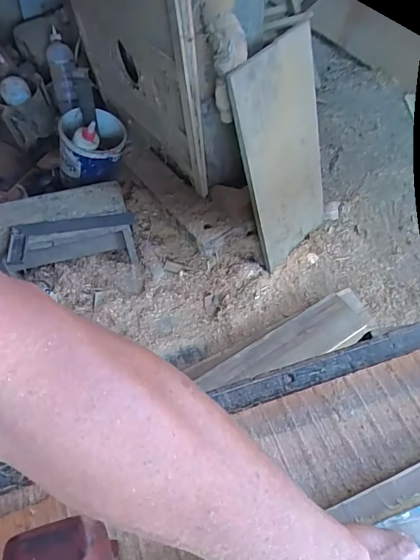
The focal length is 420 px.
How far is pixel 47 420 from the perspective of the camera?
147mm

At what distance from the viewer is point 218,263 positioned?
1155 mm

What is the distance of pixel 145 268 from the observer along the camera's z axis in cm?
120.2

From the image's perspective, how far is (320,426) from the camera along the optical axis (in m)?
0.452

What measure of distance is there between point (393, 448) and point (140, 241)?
0.937 m

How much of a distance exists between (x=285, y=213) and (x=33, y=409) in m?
0.962

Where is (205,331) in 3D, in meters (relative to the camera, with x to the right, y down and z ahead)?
(-0.010, 0.132, 1.088)

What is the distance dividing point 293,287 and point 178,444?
1.007m

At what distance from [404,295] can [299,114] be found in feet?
1.768

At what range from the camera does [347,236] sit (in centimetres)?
122.2

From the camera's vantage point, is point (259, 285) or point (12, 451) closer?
point (12, 451)

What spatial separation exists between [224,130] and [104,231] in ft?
1.295

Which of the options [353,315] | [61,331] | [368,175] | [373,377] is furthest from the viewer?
[368,175]

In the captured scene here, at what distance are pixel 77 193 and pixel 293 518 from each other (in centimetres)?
109.3

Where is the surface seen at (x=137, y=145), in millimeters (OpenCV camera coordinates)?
(-218, -401, 1265)

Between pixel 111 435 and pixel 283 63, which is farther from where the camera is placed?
pixel 283 63

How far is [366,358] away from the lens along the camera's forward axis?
1.717 feet

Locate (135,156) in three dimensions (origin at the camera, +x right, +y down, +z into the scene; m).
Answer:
(-0.227, -0.376, 1.292)

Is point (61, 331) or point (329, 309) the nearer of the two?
point (61, 331)

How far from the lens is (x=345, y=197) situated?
130.7cm

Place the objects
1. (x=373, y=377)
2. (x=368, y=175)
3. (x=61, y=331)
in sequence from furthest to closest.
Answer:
(x=368, y=175) > (x=373, y=377) > (x=61, y=331)

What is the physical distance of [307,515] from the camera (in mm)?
225

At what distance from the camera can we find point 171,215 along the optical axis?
3.846ft
